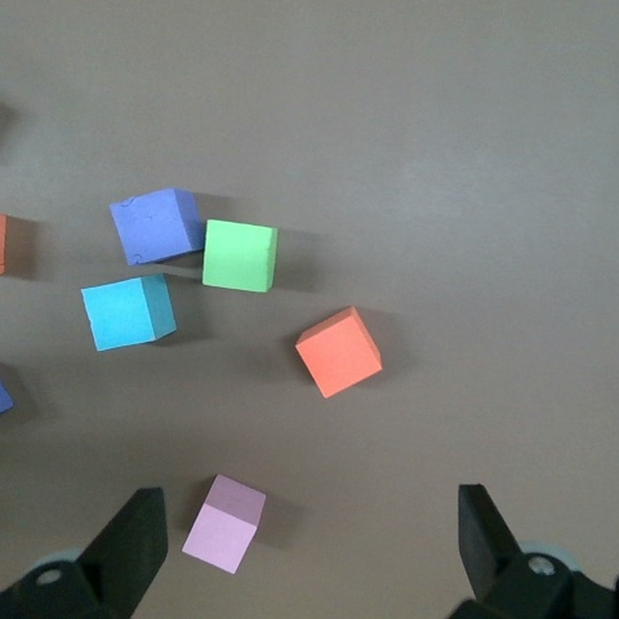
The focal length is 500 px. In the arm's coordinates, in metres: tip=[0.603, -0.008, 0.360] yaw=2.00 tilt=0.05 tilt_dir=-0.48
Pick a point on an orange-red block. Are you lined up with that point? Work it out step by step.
Orange-red block: at (338, 351)
Spot straight below the gripper: (344, 327)
Error right in the picture ≈ -0.006 m
Error up in the picture ≈ -0.023 m
Picture right, in the arm's axes = (cos(yaw), sin(yaw)) = (cos(2.00), sin(2.00)) = (-0.416, 0.909)
Picture up, in the arm's axes = (-sin(yaw), cos(yaw)) = (-0.909, -0.416)
Move = error right × picture right + error up × picture up = -0.006 × (-0.416, 0.909) + (-0.023) × (-0.909, -0.416) = (0.023, 0.004) m
New position = tip + move = (0.603, -0.008) + (0.023, 0.004) = (0.626, -0.004) m
Length of the move = √(0.023² + 0.004²) = 0.023 m
Lined up (within 0.02 m)? 0.023 ≥ 0.02, so no
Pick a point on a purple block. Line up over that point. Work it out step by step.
Purple block: at (160, 226)
Spot straight below the gripper: (344, 327)
Error right in the picture ≈ -0.165 m
Error up in the picture ≈ 0.095 m
Picture right, in the arm's axes = (cos(yaw), sin(yaw)) = (cos(2.00), sin(2.00)) = (-0.416, 0.909)
Picture up, in the arm's axes = (-sin(yaw), cos(yaw)) = (-0.909, -0.416)
Move = error right × picture right + error up × picture up = -0.165 × (-0.416, 0.909) + 0.095 × (-0.909, -0.416) = (-0.018, -0.190) m
New position = tip + move = (0.603, -0.008) + (-0.018, -0.190) = (0.585, -0.198) m
Length of the move = √((-0.018)² + (-0.190)²) = 0.191 m
Lined up already (within 0.02 m)? 0.191 ≥ 0.02, so no
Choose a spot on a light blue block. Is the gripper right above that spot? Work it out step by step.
Light blue block: at (129, 312)
Spot straight below the gripper: (344, 327)
Error right in the picture ≈ -0.201 m
Error up in the picture ≈ 0.016 m
Picture right, in the arm's axes = (cos(yaw), sin(yaw)) = (cos(2.00), sin(2.00)) = (-0.416, 0.909)
Picture up, in the arm's axes = (-sin(yaw), cos(yaw)) = (-0.909, -0.416)
Move = error right × picture right + error up × picture up = -0.201 × (-0.416, 0.909) + 0.016 × (-0.909, -0.416) = (0.069, -0.189) m
New position = tip + move = (0.603, -0.008) + (0.069, -0.189) = (0.672, -0.197) m
Length of the move = √(0.069² + (-0.189)²) = 0.201 m
Lined up (within 0.02 m)? 0.201 ≥ 0.02, so no
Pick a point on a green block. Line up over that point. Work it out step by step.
Green block: at (241, 250)
Spot straight below the gripper: (344, 327)
Error right in the picture ≈ -0.092 m
Error up in the picture ≈ 0.072 m
Picture right, in the arm's axes = (cos(yaw), sin(yaw)) = (cos(2.00), sin(2.00)) = (-0.416, 0.909)
Picture up, in the arm's axes = (-sin(yaw), cos(yaw)) = (-0.909, -0.416)
Move = error right × picture right + error up × picture up = -0.092 × (-0.416, 0.909) + 0.072 × (-0.909, -0.416) = (-0.027, -0.114) m
New position = tip + move = (0.603, -0.008) + (-0.027, -0.114) = (0.576, -0.122) m
Length of the move = √((-0.027)² + (-0.114)²) = 0.117 m
Lined up already (within 0.02 m)? 0.117 ≥ 0.02, so no
